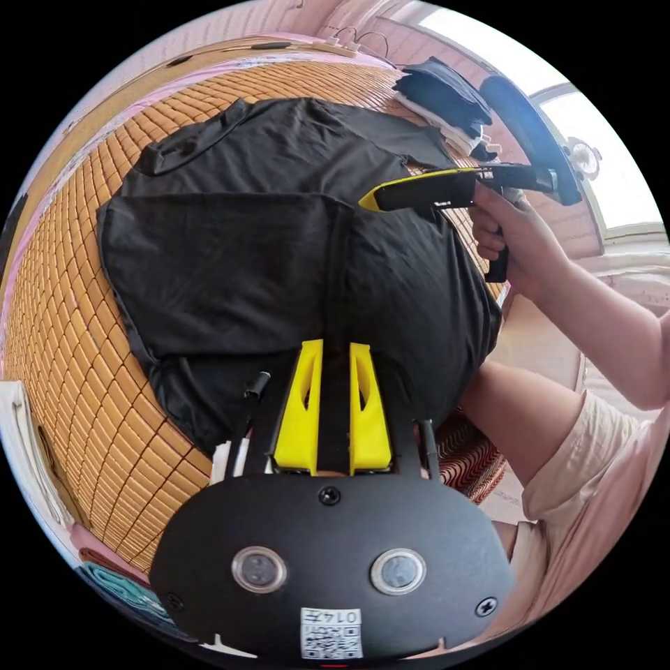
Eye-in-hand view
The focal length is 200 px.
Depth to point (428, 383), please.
Point (428, 383) sits about 25.2cm away.
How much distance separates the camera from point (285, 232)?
Around 18.4cm.
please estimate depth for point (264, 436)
6.5cm.
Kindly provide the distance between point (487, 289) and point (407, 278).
~20.2cm
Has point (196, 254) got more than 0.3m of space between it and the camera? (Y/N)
N
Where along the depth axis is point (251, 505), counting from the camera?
That's 4.1cm.
